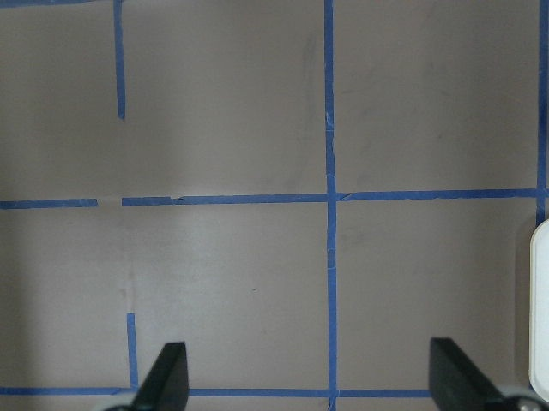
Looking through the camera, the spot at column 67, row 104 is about 47 cm away.
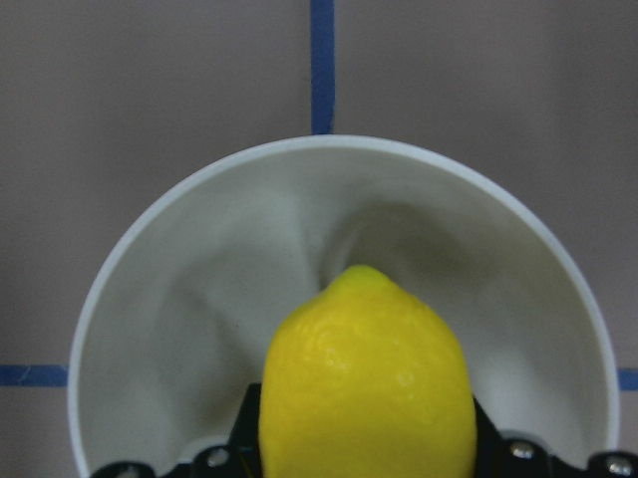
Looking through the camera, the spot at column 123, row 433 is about 14 cm away.
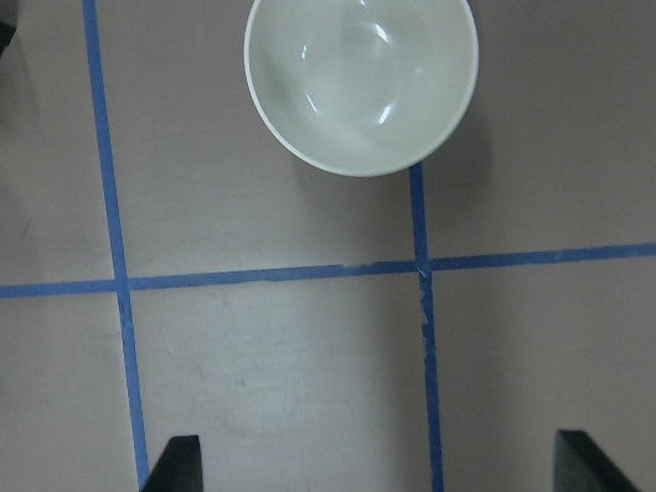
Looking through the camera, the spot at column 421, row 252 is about 45 cm away.
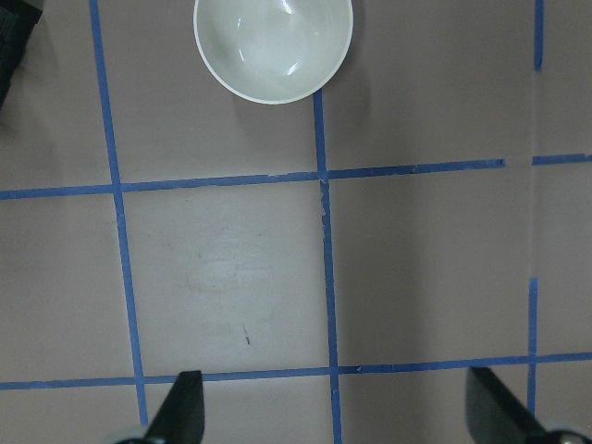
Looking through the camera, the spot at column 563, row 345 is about 52 cm away.
